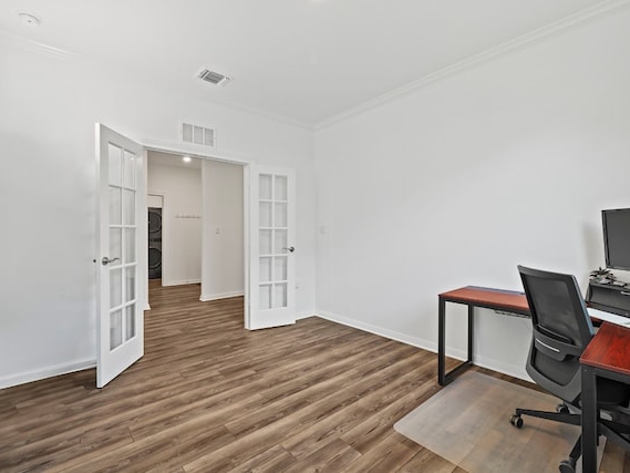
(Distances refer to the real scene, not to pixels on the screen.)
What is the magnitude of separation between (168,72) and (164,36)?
57 cm

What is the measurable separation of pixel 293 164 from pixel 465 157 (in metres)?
2.26

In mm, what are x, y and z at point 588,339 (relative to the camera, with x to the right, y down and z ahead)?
(1317, 497, 1547)

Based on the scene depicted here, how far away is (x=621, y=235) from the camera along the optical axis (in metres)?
2.03

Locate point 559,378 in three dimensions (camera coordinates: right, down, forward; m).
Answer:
(1.31, 0.76, 1.71)

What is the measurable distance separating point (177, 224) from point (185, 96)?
4224 mm

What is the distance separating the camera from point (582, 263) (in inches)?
92.2

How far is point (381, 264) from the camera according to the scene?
12.2 ft

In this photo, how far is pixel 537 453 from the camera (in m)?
1.78

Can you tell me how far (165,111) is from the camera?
326 centimetres

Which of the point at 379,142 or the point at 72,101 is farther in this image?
the point at 379,142

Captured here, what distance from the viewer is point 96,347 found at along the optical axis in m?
2.51

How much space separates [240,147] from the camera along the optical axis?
12.7ft

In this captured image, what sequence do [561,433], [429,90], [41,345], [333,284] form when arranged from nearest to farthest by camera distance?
[561,433]
[41,345]
[429,90]
[333,284]

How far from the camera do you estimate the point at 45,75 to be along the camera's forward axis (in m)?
2.57

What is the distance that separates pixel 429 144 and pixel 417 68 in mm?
734

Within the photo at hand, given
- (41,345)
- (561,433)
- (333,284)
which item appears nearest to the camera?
(561,433)

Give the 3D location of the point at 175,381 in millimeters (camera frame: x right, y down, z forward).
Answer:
(-1152, 1195, 2522)

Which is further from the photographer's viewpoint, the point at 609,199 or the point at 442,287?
the point at 442,287

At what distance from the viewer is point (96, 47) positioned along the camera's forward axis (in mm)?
2584

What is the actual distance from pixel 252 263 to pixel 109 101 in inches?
88.4

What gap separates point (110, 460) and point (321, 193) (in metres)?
3.63
